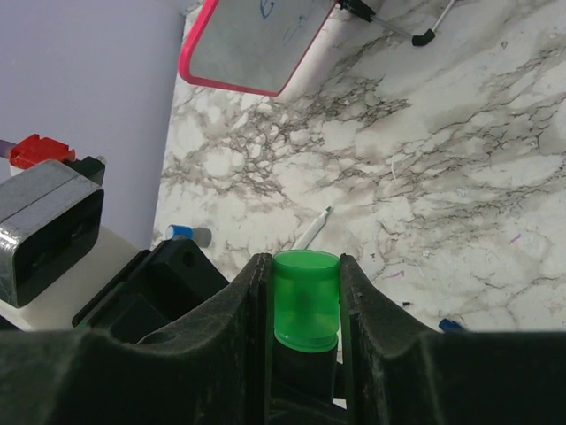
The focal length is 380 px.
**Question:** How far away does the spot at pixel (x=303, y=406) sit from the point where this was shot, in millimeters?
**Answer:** Close to 167 millimeters.

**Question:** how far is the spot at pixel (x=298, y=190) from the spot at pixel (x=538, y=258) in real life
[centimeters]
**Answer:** I'd say 29.3 centimeters.

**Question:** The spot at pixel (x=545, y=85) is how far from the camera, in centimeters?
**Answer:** The spot at pixel (x=545, y=85) sits about 31.2 centimeters away.

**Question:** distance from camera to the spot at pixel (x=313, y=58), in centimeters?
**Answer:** Approximately 53.2 centimeters.

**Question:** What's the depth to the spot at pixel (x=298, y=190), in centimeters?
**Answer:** Looks like 50.9 centimeters.

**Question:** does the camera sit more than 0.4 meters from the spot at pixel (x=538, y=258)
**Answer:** no

